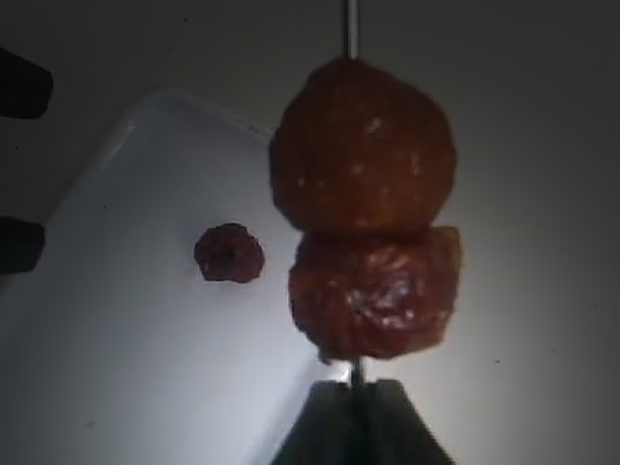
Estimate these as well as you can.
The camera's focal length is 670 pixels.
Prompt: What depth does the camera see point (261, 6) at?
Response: 37.0 centimeters

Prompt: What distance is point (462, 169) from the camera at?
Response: 28.2 centimeters

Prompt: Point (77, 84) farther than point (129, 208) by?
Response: 5.8 centimeters

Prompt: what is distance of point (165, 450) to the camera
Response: 29.0 centimeters

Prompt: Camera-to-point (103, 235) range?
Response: 35.2 centimeters

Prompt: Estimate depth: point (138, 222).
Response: 34.4 centimeters

